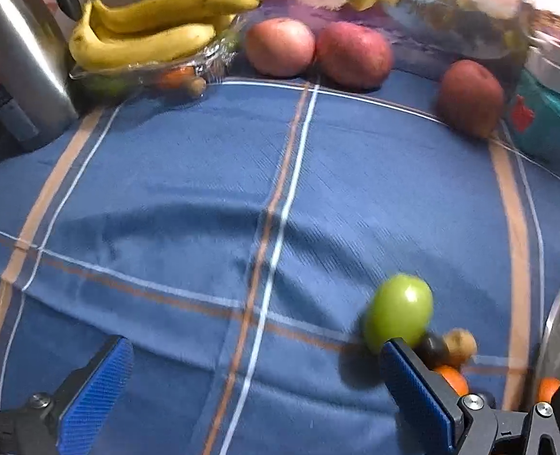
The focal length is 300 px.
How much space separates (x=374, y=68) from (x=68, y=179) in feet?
1.048

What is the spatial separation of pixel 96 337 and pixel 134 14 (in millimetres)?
314

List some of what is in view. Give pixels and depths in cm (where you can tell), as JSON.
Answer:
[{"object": "steel kettle", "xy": [7, 51]}, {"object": "green fruit", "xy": [397, 311], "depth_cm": 15.1}, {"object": "clear tray", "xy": [210, 66]}]

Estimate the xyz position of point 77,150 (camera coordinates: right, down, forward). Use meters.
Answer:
(-0.212, -0.087, 0.253)

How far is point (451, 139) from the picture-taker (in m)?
0.252

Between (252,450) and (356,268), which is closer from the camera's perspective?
(252,450)

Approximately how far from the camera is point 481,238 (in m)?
0.201

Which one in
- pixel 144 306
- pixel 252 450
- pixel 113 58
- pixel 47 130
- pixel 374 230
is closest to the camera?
pixel 252 450

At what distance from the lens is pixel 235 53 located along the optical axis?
276 mm

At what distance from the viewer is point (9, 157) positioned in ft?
0.852

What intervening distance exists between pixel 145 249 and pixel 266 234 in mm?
90

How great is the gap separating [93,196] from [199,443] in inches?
8.50

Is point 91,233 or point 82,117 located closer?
point 91,233

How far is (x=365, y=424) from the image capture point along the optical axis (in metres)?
0.149

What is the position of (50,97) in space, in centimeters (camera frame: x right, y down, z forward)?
(-25.1, -15.5, 23.5)

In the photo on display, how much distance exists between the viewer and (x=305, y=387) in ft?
0.526

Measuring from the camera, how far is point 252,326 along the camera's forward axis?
17.8cm

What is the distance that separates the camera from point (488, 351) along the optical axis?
16.5 cm
